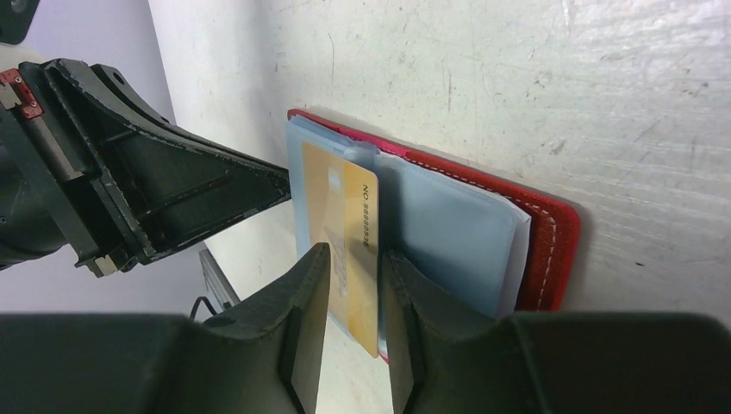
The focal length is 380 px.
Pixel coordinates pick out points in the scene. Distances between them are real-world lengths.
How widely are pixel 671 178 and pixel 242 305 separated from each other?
91 millimetres

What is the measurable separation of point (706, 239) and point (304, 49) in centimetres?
16.3

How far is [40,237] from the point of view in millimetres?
182

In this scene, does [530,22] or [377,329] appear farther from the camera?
[377,329]

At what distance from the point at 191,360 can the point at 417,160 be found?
0.326ft

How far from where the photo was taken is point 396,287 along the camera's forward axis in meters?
0.100

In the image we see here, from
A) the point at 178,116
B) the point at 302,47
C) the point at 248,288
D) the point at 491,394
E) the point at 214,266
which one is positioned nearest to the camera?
the point at 491,394

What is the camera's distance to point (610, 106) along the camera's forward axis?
74mm

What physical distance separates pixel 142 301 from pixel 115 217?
0.631 metres

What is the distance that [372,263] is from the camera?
5.66 inches

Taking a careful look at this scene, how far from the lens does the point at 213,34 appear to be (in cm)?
30.4

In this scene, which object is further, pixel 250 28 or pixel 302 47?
pixel 250 28

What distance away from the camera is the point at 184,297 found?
75.0cm

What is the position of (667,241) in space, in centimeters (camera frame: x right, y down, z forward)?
(5.9, 0.7, 7.1)

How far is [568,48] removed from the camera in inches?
3.06

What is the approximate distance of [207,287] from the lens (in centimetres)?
76.9

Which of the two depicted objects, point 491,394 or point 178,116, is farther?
point 178,116

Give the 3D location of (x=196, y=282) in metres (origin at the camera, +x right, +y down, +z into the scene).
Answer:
(-0.337, 0.154, 0.755)

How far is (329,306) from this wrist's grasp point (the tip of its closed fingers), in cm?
5.0

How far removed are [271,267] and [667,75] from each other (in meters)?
0.302

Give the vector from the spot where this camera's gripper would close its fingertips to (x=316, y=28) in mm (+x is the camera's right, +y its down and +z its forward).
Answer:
(-17, -96, 13)

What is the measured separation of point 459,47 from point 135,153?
0.163 meters

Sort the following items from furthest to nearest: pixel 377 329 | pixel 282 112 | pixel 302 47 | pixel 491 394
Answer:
pixel 282 112 > pixel 302 47 > pixel 377 329 > pixel 491 394

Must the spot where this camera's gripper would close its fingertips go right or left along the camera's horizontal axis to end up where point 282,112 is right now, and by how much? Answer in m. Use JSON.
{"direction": "left", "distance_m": 0.044}

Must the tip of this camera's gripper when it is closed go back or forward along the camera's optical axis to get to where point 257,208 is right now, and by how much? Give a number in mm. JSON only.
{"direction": "forward", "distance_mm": 59}

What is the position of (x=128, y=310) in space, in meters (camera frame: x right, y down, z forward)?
(-0.440, 0.195, 0.697)

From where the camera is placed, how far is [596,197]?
0.263ft
